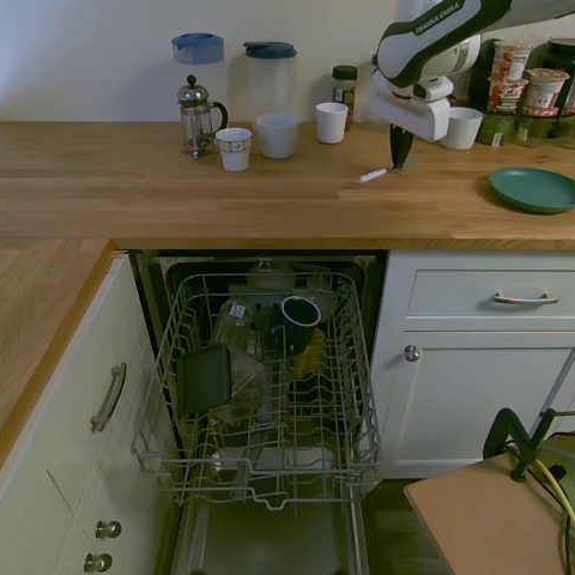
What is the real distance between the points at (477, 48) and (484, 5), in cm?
18.1
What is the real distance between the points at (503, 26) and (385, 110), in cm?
37.0
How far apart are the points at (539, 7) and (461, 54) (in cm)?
18.7
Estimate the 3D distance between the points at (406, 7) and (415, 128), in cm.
21.5
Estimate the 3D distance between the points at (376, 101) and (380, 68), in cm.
21.5
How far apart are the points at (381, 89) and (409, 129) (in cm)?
10.6
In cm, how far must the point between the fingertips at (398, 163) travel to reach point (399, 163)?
1.5
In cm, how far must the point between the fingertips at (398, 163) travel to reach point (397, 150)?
3.5
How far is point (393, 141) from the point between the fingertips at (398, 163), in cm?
5.3
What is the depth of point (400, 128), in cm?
99.0
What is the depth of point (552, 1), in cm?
58.5
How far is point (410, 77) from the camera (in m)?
0.765
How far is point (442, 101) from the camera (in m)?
0.891
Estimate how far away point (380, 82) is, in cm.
97.6
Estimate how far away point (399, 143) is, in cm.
101.0
